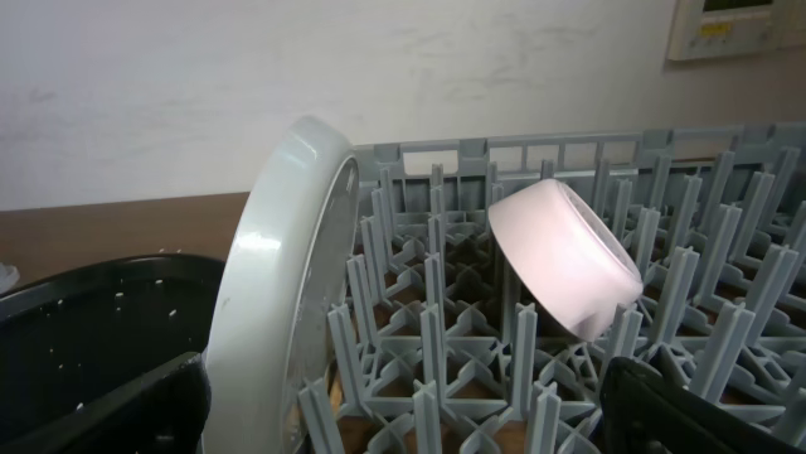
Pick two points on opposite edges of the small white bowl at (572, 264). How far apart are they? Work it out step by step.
Real size: about 10.3 cm
Opposite edges: (516, 192), (612, 315)
Size in pixels = sqrt((612 - 516)^2 + (315 - 192)^2) = 156 px
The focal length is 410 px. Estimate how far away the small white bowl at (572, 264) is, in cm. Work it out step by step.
Distance = focal length * real size / size in pixels = 410 * 10.3 / 156 = 27.1 cm
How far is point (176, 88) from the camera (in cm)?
58.1
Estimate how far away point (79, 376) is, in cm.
33.5
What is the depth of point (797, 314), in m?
0.316
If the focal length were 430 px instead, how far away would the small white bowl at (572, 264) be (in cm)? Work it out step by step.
Distance = focal length * real size / size in pixels = 430 * 10.3 / 156 = 28.4 cm
